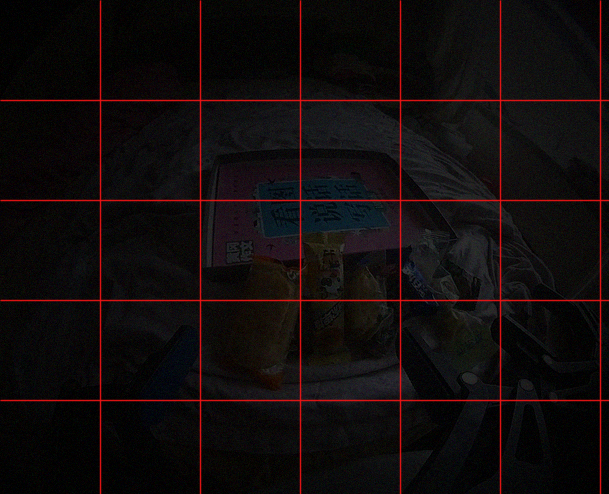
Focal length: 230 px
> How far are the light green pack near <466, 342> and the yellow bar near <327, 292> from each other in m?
0.166m
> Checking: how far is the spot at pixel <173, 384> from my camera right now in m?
0.075m
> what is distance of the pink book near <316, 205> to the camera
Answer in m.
0.307m
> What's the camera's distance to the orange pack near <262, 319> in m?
0.170m
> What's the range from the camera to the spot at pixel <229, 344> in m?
0.168m
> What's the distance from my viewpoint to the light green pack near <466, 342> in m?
0.193m
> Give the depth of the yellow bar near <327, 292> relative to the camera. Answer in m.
0.190m
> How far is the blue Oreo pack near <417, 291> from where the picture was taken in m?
0.192m
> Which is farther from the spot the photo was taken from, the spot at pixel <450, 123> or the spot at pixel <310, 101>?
the spot at pixel <450, 123>
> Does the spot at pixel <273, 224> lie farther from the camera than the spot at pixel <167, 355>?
yes
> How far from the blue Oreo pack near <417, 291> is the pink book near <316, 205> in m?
0.174m
